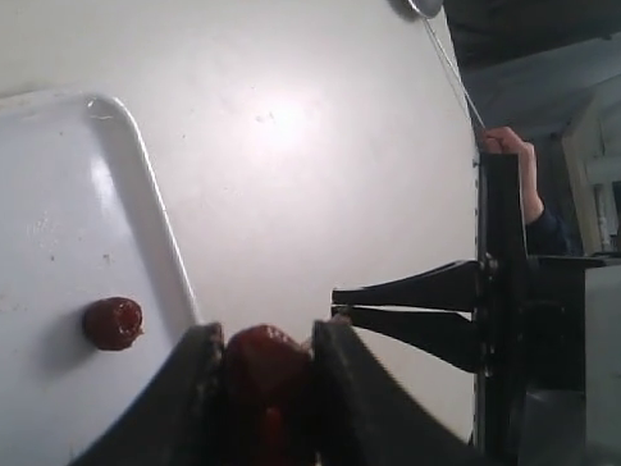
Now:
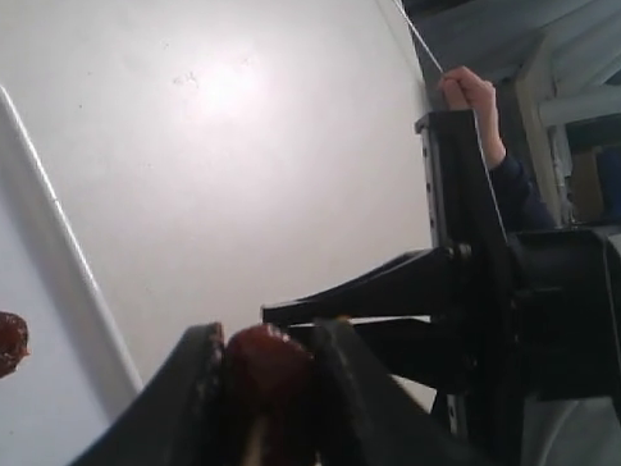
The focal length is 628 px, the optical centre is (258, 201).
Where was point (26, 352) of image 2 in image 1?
[141, 331]
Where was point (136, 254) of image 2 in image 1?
[219, 264]
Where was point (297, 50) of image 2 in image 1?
[360, 97]
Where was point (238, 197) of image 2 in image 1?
[303, 224]
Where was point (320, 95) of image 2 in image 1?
[378, 139]
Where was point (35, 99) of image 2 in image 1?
[152, 128]
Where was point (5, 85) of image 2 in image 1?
[132, 115]
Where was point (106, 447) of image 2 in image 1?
on the gripper
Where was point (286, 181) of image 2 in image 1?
[344, 213]
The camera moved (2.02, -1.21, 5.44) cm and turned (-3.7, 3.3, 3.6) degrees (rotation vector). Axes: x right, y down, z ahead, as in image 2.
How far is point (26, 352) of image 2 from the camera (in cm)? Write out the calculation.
In image 1: (141, 331)
Lens distortion: small
Without the rotation = (141, 331) rotated by (3.7, -3.3, -3.6) degrees = (112, 299)
Parallax in x = 112 - 26 = 86 px
Pixels from centre = 112 - 258 = -146 px
Depth = (focal length * move right - pixels from centre * move ahead) / parallax = (628 * 2.02 - (-146) * 5.44) / 86 = (1268.56 - (-794.24)) / 86 = 2062.8 / 86 = 24.0 cm
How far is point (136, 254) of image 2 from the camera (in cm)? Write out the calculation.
In image 1: (219, 264)
Lens distortion: small
Without the rotation = (219, 264) rotated by (3.7, -3.3, -3.6) degrees = (186, 227)
Parallax in x = 186 - 136 = 50 px
Pixels from centre = 186 - 258 = -72 px
Depth = (focal length * move right - pixels from centre * move ahead) / parallax = (628 * 2.02 - (-72) * 5.44) / 50 = (1268.56 - (-391.68)) / 50 = 1660.24 / 50 = 33.2 cm
